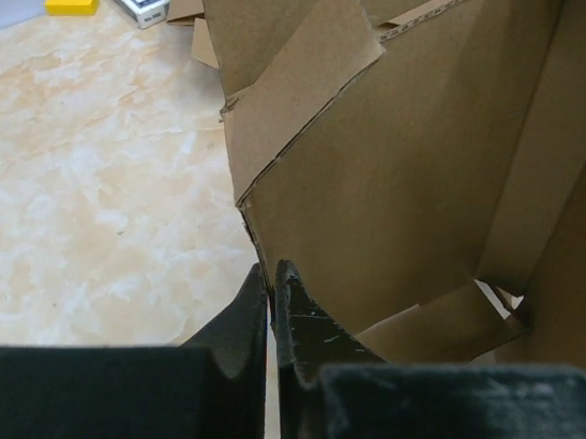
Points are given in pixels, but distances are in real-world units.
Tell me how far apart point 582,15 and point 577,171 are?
0.201ft

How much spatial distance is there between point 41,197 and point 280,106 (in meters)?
0.308

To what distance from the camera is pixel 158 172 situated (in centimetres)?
35.7

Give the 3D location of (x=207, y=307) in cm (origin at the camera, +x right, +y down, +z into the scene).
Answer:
(-5.5, 5.7, 29.7)

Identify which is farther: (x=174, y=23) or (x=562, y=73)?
(x=174, y=23)

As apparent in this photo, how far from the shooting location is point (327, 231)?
0.164m

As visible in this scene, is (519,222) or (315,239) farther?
(519,222)

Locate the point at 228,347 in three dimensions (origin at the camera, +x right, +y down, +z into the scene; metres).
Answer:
(-0.011, 0.022, 0.080)

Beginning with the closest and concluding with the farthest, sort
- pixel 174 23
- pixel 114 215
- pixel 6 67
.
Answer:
pixel 114 215 → pixel 174 23 → pixel 6 67

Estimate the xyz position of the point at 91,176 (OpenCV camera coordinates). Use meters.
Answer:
(-0.157, -0.034, 0.354)

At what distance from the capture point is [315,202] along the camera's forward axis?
0.149m

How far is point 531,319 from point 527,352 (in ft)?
0.063

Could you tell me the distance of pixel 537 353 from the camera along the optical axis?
24.0 centimetres

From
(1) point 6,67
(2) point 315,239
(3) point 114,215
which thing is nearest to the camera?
(2) point 315,239

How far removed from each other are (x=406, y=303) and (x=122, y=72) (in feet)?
1.095

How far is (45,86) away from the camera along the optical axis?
0.412 meters

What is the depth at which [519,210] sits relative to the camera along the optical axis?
212mm

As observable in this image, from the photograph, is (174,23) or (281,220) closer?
(281,220)

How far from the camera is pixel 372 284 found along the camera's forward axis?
0.707 ft

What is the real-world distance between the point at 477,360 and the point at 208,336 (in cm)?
20.4

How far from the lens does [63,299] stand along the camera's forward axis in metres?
0.298

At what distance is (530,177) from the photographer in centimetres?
19.6

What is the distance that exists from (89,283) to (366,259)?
0.661ft
